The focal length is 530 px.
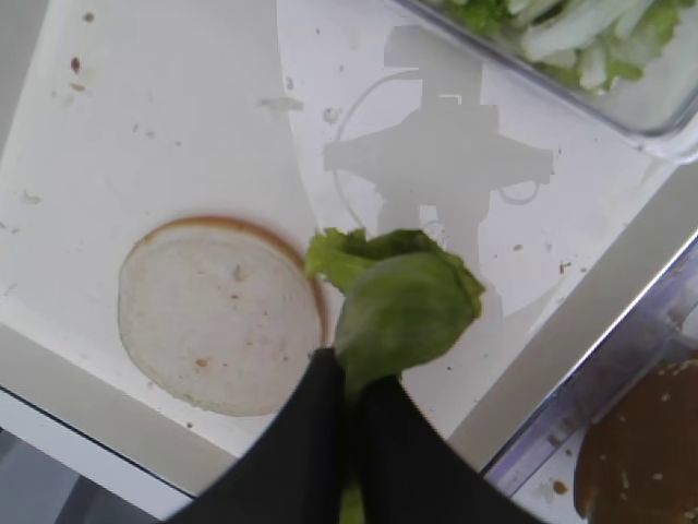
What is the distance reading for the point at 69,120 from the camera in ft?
0.725

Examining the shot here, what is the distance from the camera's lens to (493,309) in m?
0.218

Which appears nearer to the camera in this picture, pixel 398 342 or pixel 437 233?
pixel 398 342

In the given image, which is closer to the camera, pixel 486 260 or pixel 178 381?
pixel 486 260

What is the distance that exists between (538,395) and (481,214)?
7.3 cm

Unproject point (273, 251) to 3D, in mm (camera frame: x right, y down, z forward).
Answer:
(-31, 2, 211)

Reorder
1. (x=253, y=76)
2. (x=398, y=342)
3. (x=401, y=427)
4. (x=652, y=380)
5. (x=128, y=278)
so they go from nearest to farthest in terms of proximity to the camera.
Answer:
(x=401, y=427) < (x=398, y=342) < (x=652, y=380) < (x=253, y=76) < (x=128, y=278)

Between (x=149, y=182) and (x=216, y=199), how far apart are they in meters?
0.029

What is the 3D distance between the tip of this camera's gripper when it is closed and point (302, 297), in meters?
0.099

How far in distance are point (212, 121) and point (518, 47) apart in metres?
0.117

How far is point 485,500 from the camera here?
0.214 ft

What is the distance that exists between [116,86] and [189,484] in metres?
0.178

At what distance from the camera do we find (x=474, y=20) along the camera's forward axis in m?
0.166

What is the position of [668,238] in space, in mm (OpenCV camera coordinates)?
(107, -2, 182)

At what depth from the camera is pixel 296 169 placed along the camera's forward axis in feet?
0.696

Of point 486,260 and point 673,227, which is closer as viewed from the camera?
point 673,227

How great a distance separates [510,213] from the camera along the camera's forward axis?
0.204 m

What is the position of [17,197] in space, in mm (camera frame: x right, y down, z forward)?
(-147, -21, 237)

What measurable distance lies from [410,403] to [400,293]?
2.5cm

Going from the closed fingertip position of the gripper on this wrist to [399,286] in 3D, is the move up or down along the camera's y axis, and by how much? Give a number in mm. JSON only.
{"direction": "up", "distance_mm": 24}

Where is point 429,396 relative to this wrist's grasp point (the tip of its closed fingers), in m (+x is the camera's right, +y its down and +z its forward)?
(0.034, 0.034, 0.118)

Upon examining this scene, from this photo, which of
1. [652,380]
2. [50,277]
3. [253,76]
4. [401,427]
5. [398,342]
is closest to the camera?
[401,427]

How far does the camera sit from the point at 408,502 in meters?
0.065

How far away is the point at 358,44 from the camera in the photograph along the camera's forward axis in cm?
19.3

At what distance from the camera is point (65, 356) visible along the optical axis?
0.263 metres

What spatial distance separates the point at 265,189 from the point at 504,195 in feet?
0.309

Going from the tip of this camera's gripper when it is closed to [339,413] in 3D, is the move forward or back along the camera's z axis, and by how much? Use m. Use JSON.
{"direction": "back", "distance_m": 0.023}
